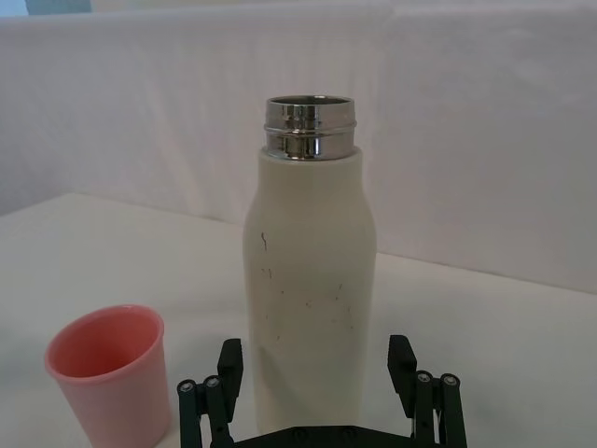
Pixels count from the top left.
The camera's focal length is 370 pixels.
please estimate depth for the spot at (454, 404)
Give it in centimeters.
About 13.8 cm from the camera.
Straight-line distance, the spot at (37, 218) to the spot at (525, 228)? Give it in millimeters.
Straight line: 725 mm.
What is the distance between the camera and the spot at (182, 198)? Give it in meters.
Somewhere near 0.597 m.
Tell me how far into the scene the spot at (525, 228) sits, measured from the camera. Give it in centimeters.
Approximately 40.7 cm.
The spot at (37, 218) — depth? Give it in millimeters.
It's about 613 mm away.
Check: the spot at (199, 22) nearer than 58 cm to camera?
Yes
